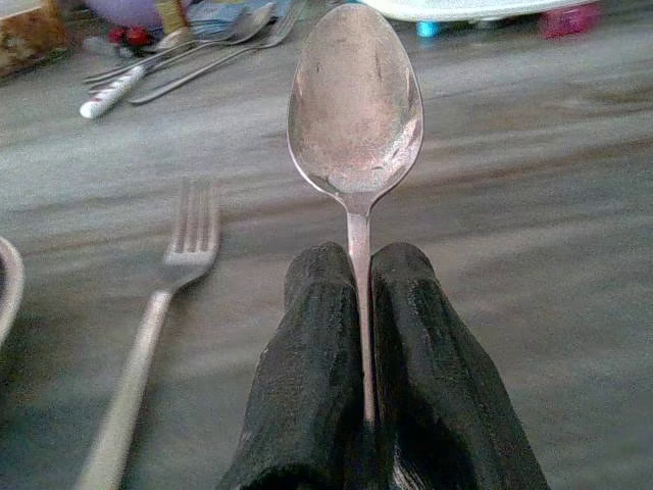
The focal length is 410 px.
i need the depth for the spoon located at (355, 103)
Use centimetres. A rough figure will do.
12 centimetres

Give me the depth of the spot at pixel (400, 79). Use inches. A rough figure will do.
5 inches

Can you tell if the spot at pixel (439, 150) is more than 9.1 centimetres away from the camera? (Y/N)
Y

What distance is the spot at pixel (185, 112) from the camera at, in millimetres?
290 millimetres

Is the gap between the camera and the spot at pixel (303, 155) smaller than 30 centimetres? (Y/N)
Y

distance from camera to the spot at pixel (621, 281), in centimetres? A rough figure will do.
14 centimetres

